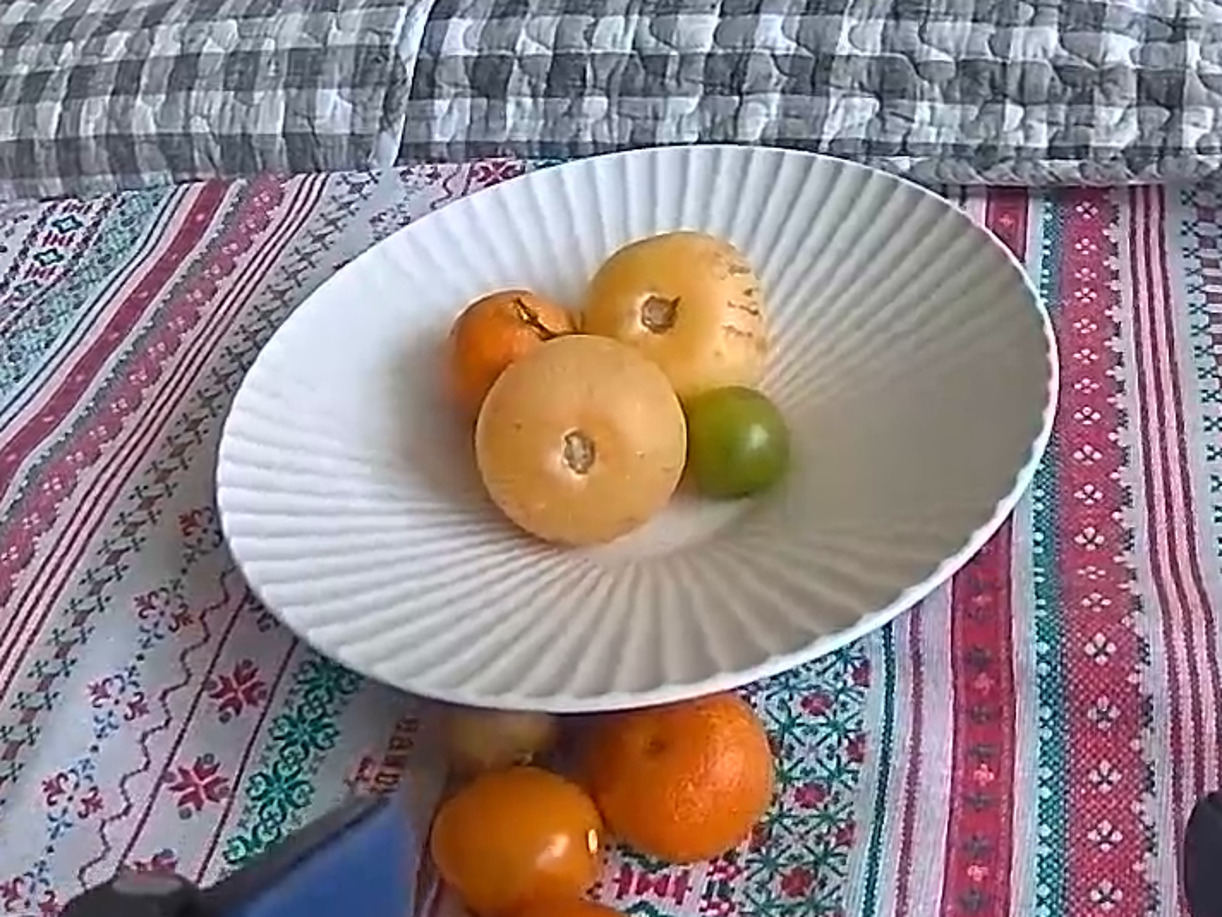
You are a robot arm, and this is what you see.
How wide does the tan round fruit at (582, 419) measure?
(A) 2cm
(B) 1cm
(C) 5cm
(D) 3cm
(C) 5cm

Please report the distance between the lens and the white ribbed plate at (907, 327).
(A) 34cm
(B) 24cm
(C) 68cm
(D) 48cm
(A) 34cm

